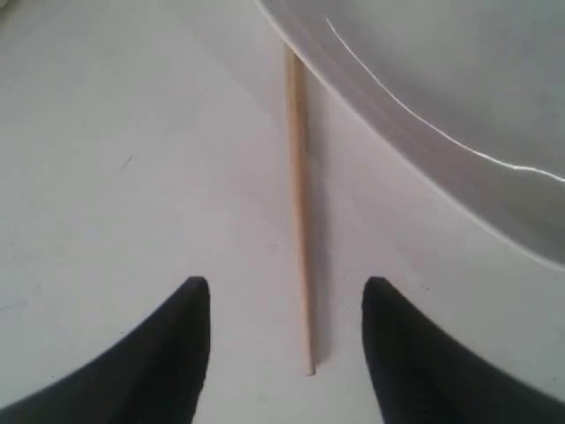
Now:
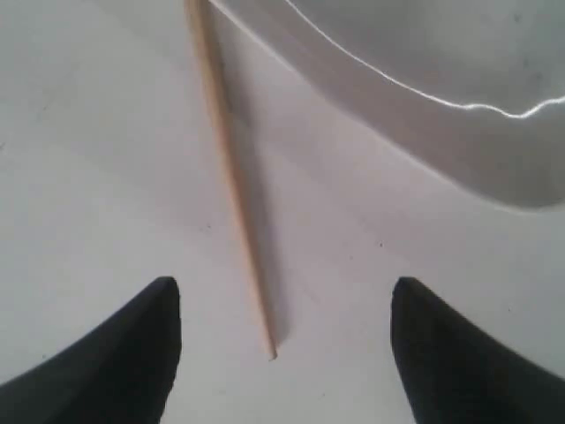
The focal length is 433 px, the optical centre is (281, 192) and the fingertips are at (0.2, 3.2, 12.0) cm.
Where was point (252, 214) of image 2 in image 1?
[312, 239]
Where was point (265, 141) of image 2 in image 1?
[334, 181]
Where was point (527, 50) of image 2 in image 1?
out of view
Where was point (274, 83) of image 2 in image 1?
[347, 133]
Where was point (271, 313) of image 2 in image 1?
[316, 332]
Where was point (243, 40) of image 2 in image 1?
[325, 96]
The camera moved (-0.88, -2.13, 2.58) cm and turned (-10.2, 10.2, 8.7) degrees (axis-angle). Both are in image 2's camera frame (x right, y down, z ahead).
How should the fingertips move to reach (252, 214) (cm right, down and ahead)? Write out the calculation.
Same point in image 1: (312, 239)
Lens distortion: small
With the camera's turn undone = (312, 239) rotated by (10.2, -10.2, -8.7) degrees = (236, 162)
Shift in y = 162 - 214 = -52 px
Pixels from centre = 162 - 192 = -30 px
Depth = (focal length * move down - pixels from centre * move ahead) / shift = (433 * (-2.13) - (-30) * 2.58) / (-52) = (-922.29 - (-77.4)) / (-52) = -844.89 / (-52) = 16.2 cm
Right of the camera = (x - centre x) * depth / focal length = (252 - 281) * 16.2 / 433 = -1.1 cm
Down from the camera = (y - centre y) * depth / focal length = (214 - 192) * 16.2 / 433 = 0.8 cm
From the fingertips = (right, down, depth) - fingertips = (-1.1, 0.8, 16.2) - (0.2, 3.2, 12.0) = (-1.3, -2.4, 4.2) cm
Would closing now pinch that exact spot? no
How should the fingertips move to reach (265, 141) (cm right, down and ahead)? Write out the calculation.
Same point in image 1: (334, 181)
Lens distortion: small
With the camera's turn undone = (334, 181) rotated by (10.2, -10.2, -8.7) degrees = (249, 101)
Shift in y = 101 - 141 = -40 px
Pixels from centre = 101 - 192 = -91 px
Depth = (focal length * move down - pixels from centre * move ahead) / shift = (433 * (-2.13) - (-91) * 2.58) / (-40) = (-922.29 - (-234.78)) / (-40) = -687.51 / (-40) = 17.2 cm
Right of the camera = (x - centre x) * depth / focal length = (265 - 281) * 17.2 / 433 = -0.6 cm
Down from the camera = (y - centre y) * depth / focal length = (141 - 192) * 17.2 / 433 = -2.0 cm
From the fingertips = (right, down, depth) - fingertips = (-0.6, -2.0, 17.2) - (0.2, 3.2, 12.0) = (-0.8, -5.2, 5.2) cm
Would closing now pinch that exact spot? no
